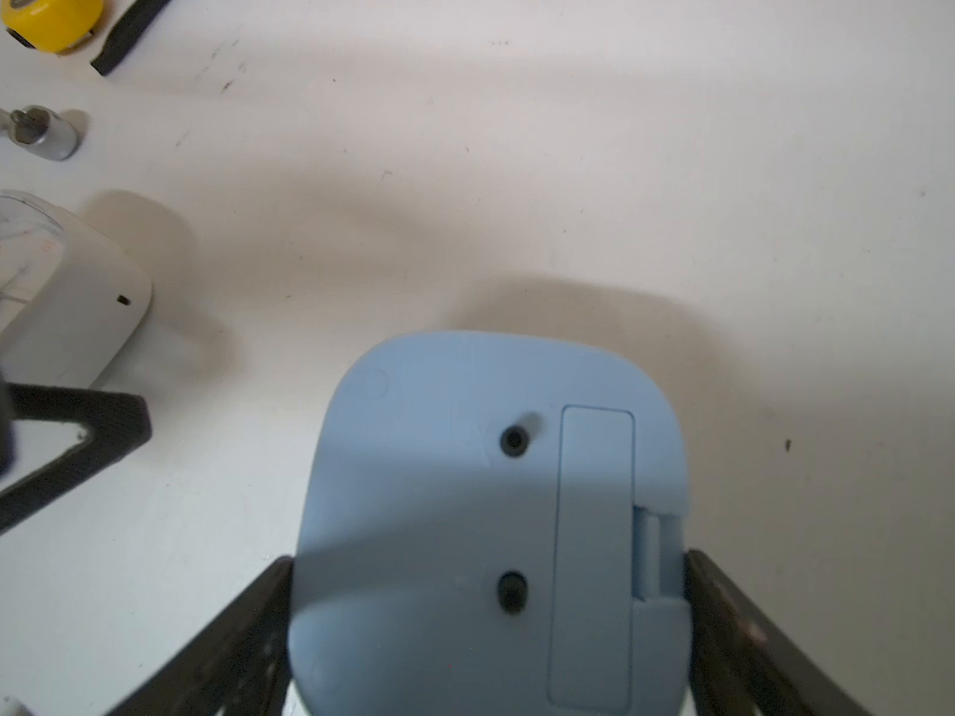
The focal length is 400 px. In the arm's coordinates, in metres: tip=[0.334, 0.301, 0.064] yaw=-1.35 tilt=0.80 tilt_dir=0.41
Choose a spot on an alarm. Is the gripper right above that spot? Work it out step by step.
Alarm: at (487, 447)
Spot straight below the gripper: (482, 579)
Error right in the image ≈ 0.004 m
Error up in the image ≈ 0.027 m
Image right, in the arm's axes = (cos(yaw), sin(yaw)) = (cos(-1.35), sin(-1.35)) = (0.219, -0.976)
Image up, in the arm's axes = (-sin(yaw), cos(yaw)) = (0.976, 0.219)
Move = error right × image right + error up × image up = 0.004 × (0.219, -0.976) + 0.027 × (0.976, 0.219) = (0.027, 0.002) m
Target = tip + move = (0.334, 0.301) + (0.027, 0.002) = (0.361, 0.303) m
Distance to move = √(0.027² + 0.002²) = 0.027 m
Lined up (within 0.02 m)? 0.027 ≥ 0.02, so no
